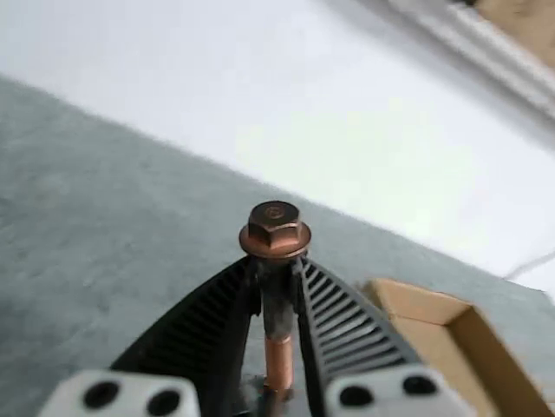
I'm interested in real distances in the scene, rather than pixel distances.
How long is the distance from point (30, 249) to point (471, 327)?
40.9cm

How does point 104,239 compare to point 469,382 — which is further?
point 469,382

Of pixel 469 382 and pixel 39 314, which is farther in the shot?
pixel 469 382

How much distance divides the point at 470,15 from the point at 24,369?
45.5 cm

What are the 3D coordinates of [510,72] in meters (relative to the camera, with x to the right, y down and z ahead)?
(0.260, -0.151, 0.437)

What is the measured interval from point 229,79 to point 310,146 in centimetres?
12.6

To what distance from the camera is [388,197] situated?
54.3cm

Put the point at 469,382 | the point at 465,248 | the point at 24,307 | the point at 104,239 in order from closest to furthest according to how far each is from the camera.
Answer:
the point at 24,307 → the point at 104,239 → the point at 469,382 → the point at 465,248

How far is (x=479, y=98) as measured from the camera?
0.474 meters

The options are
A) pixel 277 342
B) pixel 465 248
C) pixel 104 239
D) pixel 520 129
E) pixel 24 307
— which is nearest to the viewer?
pixel 277 342

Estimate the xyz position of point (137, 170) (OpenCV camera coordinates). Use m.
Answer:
(-0.136, -0.037, 0.382)

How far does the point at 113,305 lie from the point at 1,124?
0.207 m

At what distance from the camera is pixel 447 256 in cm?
61.6

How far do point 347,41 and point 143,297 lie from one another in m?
0.324

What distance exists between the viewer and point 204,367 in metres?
0.089

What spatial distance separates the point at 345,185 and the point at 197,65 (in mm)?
238

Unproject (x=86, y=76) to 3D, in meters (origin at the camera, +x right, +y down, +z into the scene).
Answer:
(-0.197, -0.135, 0.404)

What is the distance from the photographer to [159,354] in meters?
0.092

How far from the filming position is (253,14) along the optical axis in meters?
0.390

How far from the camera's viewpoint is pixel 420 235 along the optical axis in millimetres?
592

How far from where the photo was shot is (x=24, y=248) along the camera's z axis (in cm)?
25.2

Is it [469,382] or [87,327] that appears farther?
[469,382]

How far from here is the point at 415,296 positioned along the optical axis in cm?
38.8
